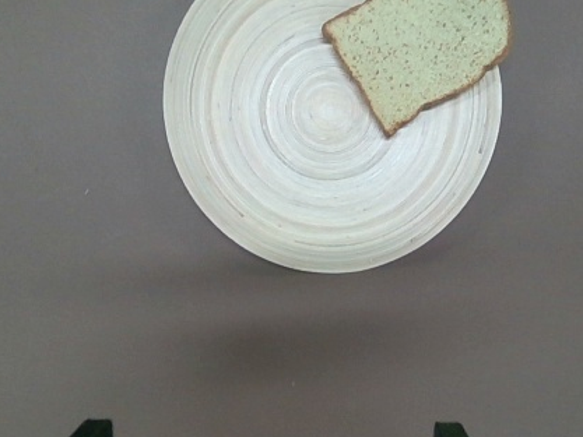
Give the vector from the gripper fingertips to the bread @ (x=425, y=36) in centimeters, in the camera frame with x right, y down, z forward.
10.9, -22.7, 30.1

